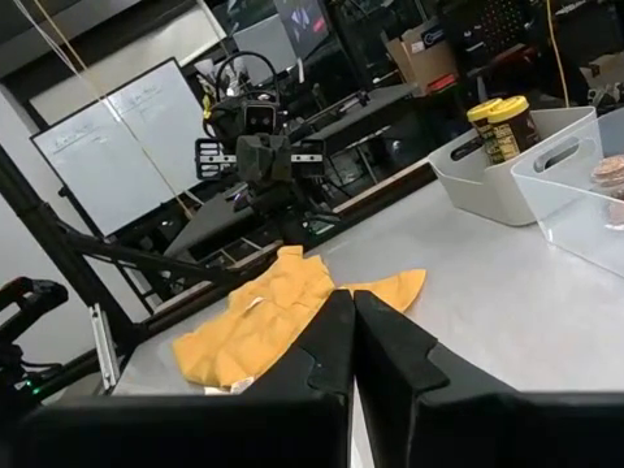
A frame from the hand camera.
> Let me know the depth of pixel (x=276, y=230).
Its depth is about 773 mm.
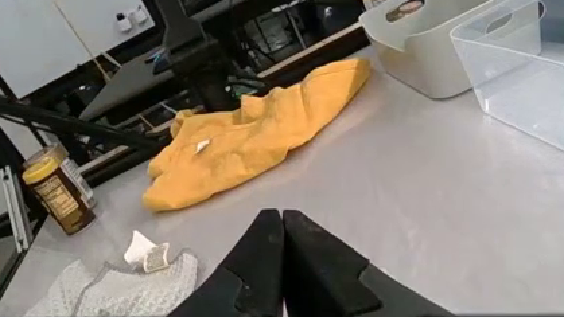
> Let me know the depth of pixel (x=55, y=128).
Its depth is about 711 mm.
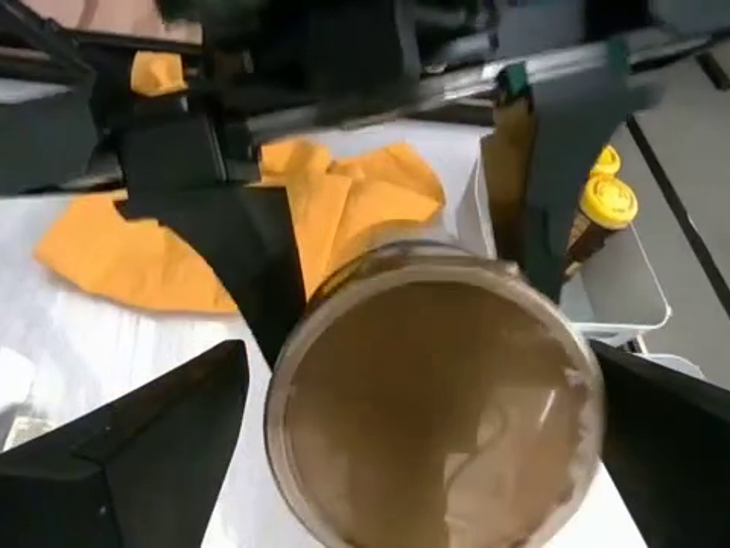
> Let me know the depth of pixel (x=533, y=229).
Its depth is about 122 mm.
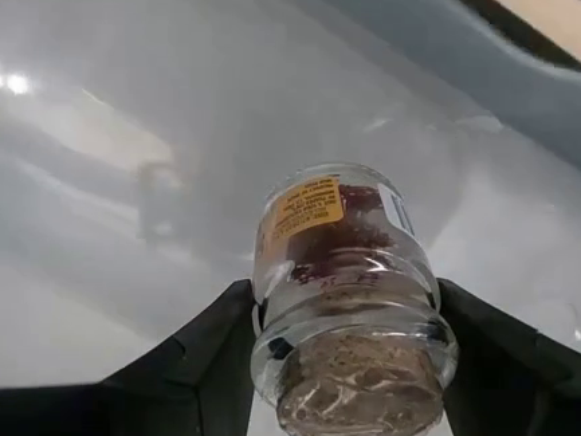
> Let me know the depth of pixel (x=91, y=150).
Its depth is about 147 mm.
